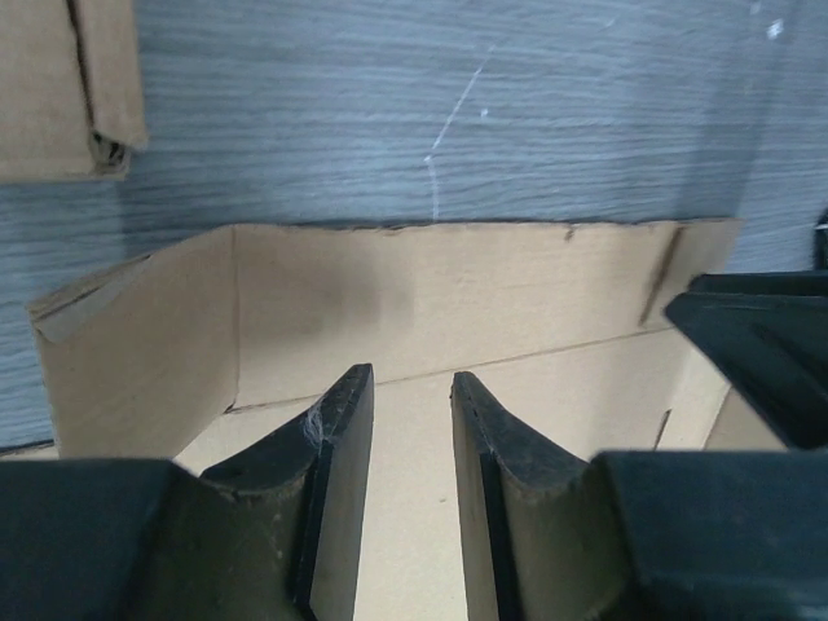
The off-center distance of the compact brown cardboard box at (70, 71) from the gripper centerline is 1.5 in to the left.
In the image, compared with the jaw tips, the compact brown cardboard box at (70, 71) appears higher.
